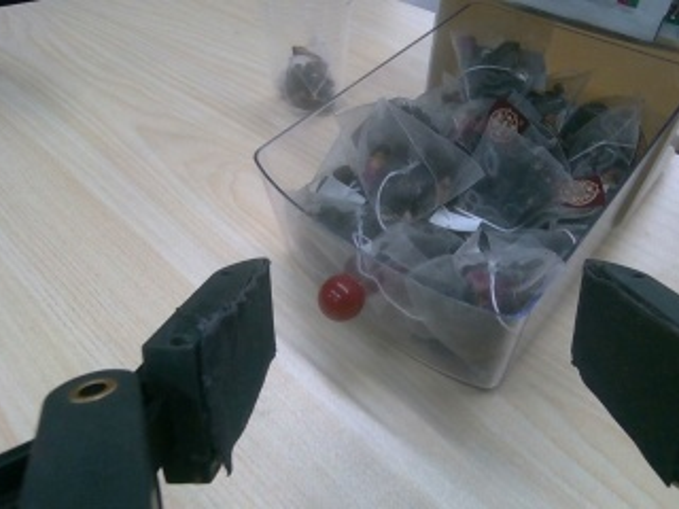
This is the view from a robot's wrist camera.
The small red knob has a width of 1.7 cm.
